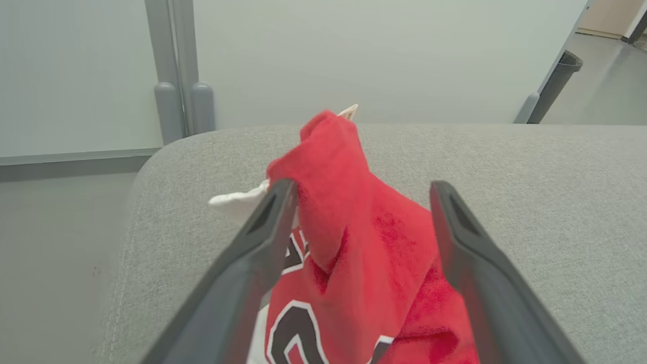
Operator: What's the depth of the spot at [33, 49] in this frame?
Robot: 58.4 centimetres or so.
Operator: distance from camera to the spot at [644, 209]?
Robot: Estimated at 36.6 centimetres.
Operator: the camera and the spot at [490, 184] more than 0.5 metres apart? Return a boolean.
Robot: false
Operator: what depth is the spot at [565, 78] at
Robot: Looks like 108.6 centimetres.
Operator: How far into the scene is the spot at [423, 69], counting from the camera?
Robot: The spot at [423, 69] sits about 81.4 centimetres away.
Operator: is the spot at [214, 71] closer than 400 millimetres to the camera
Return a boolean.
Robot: false
